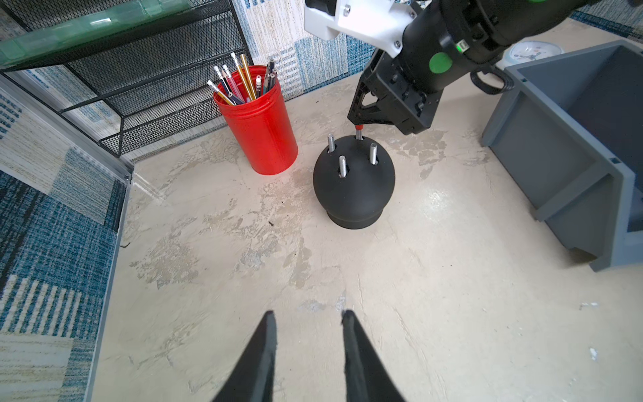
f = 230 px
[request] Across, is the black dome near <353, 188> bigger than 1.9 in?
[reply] Yes
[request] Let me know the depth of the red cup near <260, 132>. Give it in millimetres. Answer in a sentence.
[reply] The z-distance from the camera to the red cup near <260, 132> is 369 mm.
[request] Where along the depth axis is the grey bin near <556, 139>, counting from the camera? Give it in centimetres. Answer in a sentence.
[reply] The grey bin near <556, 139> is at a depth of 27.0 cm.
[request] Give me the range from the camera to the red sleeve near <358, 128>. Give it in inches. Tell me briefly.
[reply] The red sleeve near <358, 128> sits 11.2 in from the camera.
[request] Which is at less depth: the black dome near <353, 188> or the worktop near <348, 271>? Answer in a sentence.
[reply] Of the black dome near <353, 188> and the worktop near <348, 271>, nearest the camera position is the black dome.
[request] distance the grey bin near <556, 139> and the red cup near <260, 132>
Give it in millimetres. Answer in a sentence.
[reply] Measured in 3D, the distance from the grey bin near <556, 139> to the red cup near <260, 132> is 392 mm.
